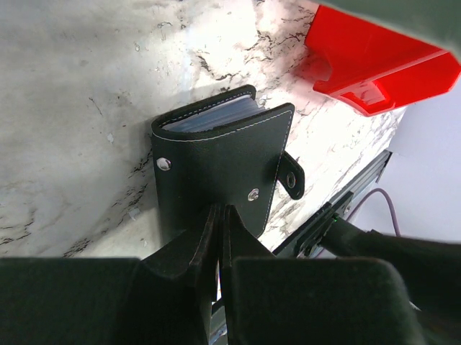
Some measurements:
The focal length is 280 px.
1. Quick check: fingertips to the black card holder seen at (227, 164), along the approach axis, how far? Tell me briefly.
Something like 0.9 cm.
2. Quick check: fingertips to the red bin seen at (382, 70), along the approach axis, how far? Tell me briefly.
Something like 5.5 cm.
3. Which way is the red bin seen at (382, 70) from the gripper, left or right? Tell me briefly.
I'd say right.
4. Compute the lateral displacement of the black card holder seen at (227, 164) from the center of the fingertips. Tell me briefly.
Should be 0.4 cm right.
